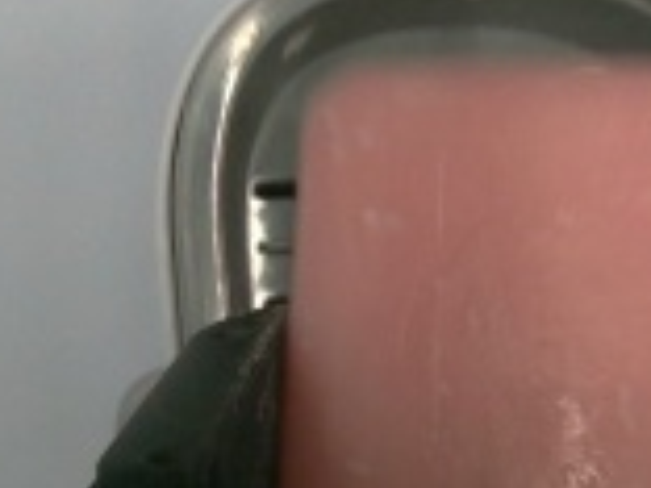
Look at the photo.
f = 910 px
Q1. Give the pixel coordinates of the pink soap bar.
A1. (548, 435)

